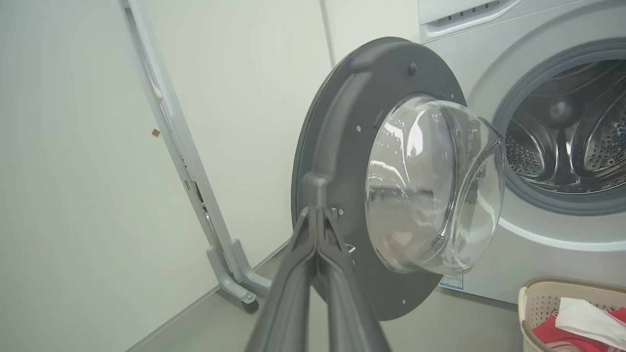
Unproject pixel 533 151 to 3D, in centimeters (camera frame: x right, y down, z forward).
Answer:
(49.3, -8.3, 51.8)

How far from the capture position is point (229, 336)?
0.637m

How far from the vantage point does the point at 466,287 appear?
67.6 cm

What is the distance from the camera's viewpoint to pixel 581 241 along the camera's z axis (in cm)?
49.0

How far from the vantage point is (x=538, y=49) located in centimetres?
41.1

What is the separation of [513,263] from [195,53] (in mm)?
1058

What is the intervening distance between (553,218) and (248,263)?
0.886 meters

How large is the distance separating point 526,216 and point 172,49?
1032 millimetres

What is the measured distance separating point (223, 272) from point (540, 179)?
0.958m

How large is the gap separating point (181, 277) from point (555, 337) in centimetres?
98.3

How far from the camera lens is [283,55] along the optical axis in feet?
3.042

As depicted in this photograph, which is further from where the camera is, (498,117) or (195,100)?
(195,100)

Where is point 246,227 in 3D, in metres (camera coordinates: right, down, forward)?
(-0.262, 0.151, 0.921)

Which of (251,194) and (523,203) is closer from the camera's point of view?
(523,203)

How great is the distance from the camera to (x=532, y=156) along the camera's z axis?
20.54 inches

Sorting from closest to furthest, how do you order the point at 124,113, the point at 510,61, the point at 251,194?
the point at 510,61 → the point at 124,113 → the point at 251,194

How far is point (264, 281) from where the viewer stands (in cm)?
81.5

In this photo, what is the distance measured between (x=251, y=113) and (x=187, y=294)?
681 mm

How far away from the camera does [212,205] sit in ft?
2.673

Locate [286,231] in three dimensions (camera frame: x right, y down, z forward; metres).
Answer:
(-0.122, 0.192, 1.069)

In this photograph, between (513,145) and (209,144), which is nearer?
(513,145)

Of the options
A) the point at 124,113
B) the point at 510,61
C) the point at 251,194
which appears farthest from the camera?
the point at 251,194

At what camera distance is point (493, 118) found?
1.619 ft
